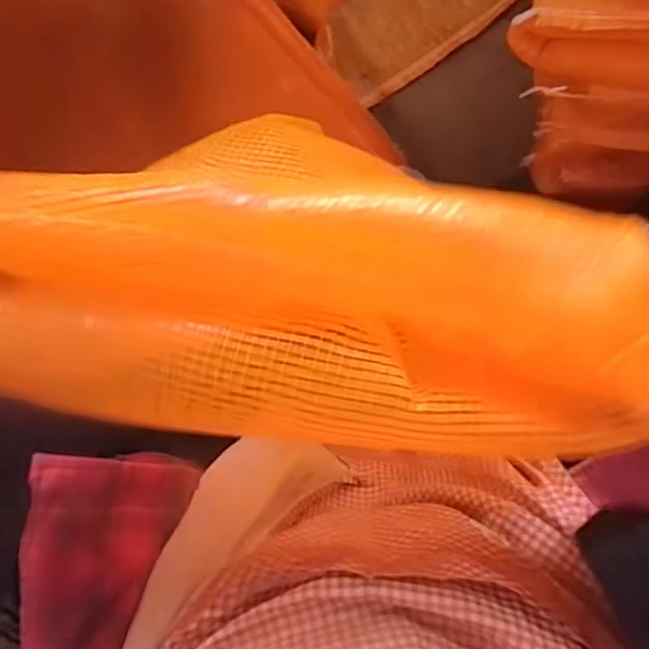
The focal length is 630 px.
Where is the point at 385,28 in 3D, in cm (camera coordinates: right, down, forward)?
(8.6, -42.2, 89.1)

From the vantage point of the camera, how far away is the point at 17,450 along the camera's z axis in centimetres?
38.1

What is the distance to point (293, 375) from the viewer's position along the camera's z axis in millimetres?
249

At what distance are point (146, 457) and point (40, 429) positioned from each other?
0.070 m

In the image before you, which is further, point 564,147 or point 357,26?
point 357,26

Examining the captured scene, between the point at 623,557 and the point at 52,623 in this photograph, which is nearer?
the point at 623,557

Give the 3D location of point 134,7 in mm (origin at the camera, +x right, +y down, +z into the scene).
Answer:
(-258, -430, 829)

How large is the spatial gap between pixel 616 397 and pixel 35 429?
32.8cm

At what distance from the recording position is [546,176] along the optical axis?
0.796 metres

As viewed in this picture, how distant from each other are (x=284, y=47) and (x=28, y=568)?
2.158ft

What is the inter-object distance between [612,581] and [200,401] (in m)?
0.215

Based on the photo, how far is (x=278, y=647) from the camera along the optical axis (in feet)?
1.083

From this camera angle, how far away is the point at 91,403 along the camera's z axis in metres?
0.282

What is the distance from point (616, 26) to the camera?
54.6cm

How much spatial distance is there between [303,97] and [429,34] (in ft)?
0.785

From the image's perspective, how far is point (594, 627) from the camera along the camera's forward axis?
352 millimetres

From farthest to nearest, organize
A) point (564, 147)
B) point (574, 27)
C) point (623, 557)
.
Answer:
point (564, 147)
point (574, 27)
point (623, 557)

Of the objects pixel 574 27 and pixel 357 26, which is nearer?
pixel 574 27

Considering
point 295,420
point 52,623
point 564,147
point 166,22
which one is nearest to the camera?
point 295,420

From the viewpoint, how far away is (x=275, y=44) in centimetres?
78.6

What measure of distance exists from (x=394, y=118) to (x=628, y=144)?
1.105 ft

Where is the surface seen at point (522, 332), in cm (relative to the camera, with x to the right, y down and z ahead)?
(7.5, 0.3, 24.4)

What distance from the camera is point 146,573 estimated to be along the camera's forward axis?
0.389 meters
